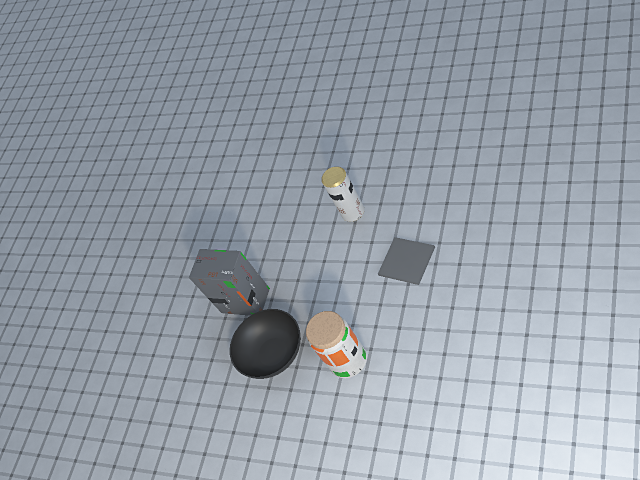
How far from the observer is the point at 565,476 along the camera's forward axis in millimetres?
1362

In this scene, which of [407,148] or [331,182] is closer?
[331,182]

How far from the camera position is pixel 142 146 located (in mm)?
2169

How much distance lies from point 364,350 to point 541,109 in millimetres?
651

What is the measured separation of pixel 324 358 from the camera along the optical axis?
1531mm

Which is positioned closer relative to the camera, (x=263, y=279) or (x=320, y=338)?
(x=320, y=338)

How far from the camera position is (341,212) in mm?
1773

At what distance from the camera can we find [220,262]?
5.446ft

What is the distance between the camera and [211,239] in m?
1.91

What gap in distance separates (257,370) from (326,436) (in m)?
0.21

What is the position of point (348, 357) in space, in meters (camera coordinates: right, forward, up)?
(0.052, 1.537, -0.215)

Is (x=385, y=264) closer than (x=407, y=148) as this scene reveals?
Yes

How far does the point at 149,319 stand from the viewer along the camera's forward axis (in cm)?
184.6

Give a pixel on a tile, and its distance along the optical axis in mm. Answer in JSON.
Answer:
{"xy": [406, 260], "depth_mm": 1688}

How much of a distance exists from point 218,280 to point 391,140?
1.734 feet

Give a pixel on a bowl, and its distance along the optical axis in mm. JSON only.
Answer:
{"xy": [265, 344], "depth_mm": 1699}

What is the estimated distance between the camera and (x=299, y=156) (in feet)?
6.42

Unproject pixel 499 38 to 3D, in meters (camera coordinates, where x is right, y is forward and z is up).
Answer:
(0.415, 1.940, 0.466)

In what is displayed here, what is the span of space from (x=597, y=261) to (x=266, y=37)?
111.1 cm
